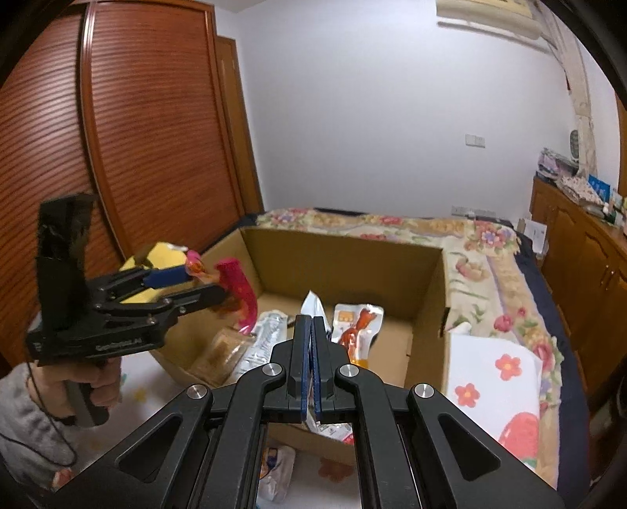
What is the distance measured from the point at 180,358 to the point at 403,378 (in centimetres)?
27.6

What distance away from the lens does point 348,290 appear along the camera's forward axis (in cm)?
33.8

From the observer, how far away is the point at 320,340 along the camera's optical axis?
0.097 meters

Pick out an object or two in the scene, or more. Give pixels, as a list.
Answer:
- white packet (314, 307)

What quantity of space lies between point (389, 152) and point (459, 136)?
1.905 feet

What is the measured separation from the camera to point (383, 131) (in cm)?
158.0

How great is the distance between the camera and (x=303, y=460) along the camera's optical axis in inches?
6.95

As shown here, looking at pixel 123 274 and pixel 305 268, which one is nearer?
pixel 123 274

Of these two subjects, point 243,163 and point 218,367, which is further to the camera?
point 243,163

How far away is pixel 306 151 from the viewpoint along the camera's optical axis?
75.10 inches

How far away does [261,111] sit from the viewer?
1.819 meters

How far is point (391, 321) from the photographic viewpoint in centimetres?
32.4

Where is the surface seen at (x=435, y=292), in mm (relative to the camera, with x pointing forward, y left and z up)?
(232, -138, -35)

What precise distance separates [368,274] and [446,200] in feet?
5.839

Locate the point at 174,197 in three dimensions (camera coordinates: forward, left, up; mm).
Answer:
(850, 534, 250)

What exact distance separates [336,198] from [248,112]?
3.749 feet

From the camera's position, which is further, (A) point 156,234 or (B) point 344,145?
(B) point 344,145

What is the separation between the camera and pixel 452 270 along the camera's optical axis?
0.788 metres
